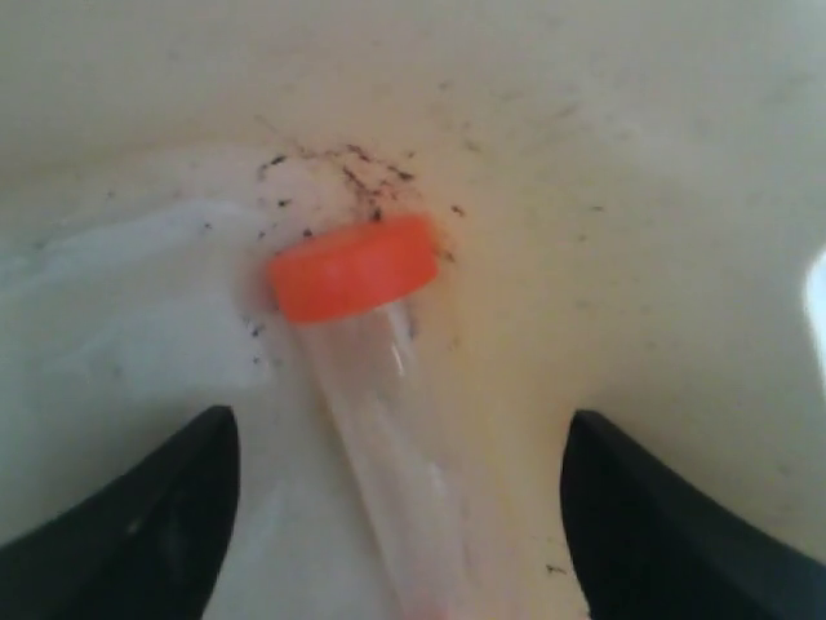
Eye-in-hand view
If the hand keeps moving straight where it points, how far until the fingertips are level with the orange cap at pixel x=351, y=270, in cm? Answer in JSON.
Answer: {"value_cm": 1.1}
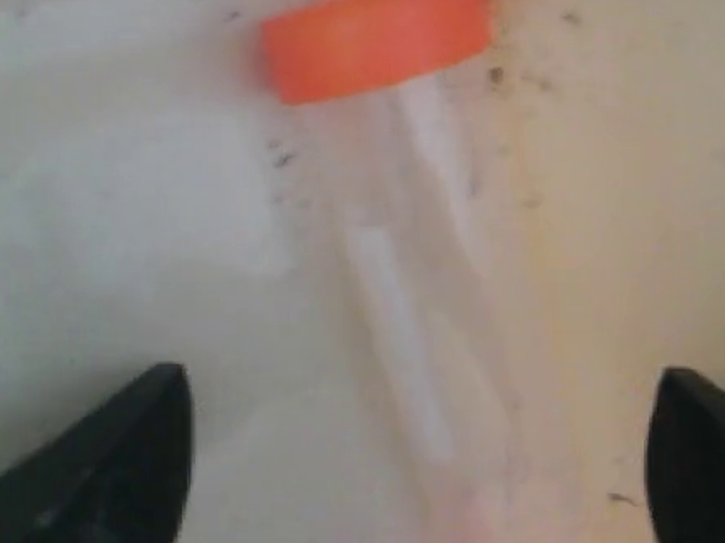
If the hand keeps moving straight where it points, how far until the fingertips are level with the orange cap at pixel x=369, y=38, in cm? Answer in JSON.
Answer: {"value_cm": 1.1}
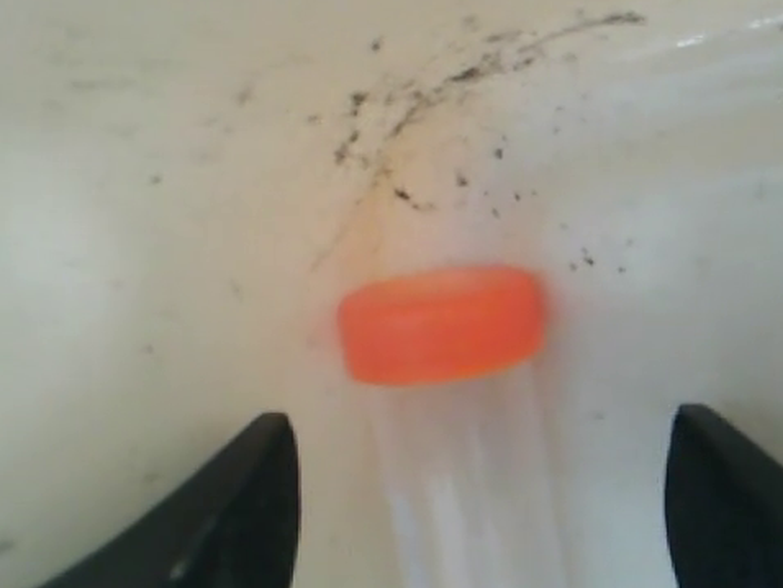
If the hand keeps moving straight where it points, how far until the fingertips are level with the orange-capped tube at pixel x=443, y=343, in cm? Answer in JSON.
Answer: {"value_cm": 0.6}
